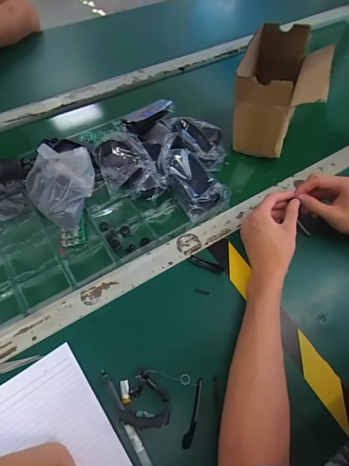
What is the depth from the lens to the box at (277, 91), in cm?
54.4
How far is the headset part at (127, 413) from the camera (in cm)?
34.3
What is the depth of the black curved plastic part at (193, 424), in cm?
34.5
